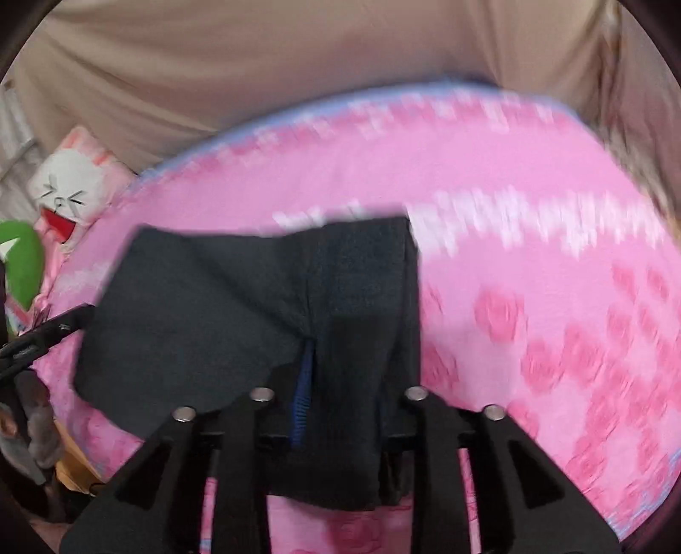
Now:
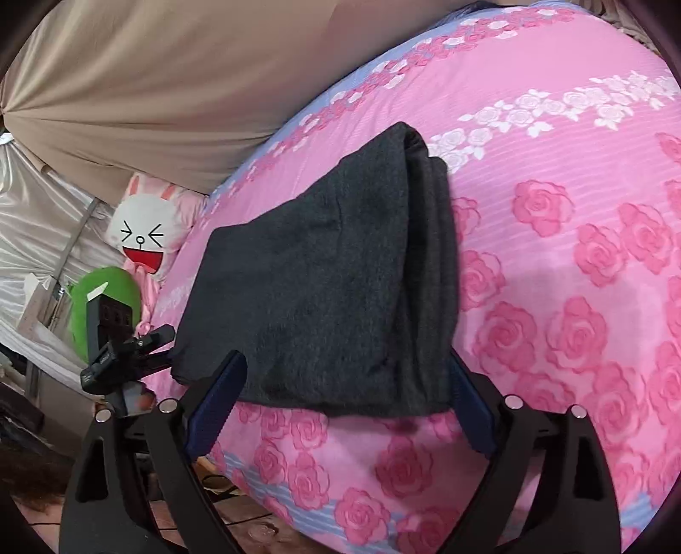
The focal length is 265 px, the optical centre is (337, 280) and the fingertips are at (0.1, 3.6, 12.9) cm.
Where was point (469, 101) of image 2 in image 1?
[450, 183]
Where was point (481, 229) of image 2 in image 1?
[440, 322]
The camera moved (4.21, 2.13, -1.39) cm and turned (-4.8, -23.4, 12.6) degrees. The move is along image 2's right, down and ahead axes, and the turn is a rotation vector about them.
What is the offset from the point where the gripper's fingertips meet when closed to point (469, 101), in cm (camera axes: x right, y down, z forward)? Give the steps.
Same point in image 1: (450, 183)
Lens distortion: too large to triangulate
Depth ≈ 16.9 cm
Right of the camera ≈ 11.4 cm
Down from the camera ≈ -15.5 cm
From the fingertips = (right, down, depth) - fingertips = (11.4, -15.5, 16.9) - (0.1, 3.6, 12.9) = (11.3, -19.1, 4.0) cm
Is that point where the fingertips would close? no
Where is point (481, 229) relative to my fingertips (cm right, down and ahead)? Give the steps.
Same point in image 1: (440, 322)
Lens distortion: large, but it has little effect on this depth
Without the rotation = (440, 322) rotated by (4.8, 23.4, -12.6) degrees = (603, 264)
Parallax in x = 603 - 481 = 122 px
Pixels from centre = 603 - 337 = 266 px
Depth = (focal length × move right - pixels from centre × move ahead) / parallax = (265 × 4.21 - 266 × (-1.39)) / 122 = (1115.65 - (-369.74)) / 122 = 1485.39 / 122 = 12.2 cm
Right of the camera ≈ 7.5 cm
Down from the camera ≈ -2.6 cm
From the fingertips = (right, down, depth) - fingertips = (7.5, -2.6, 12.2) - (0.1, 3.6, 12.9) = (7.4, -6.2, -0.7) cm
Is that point where the fingertips would close? no
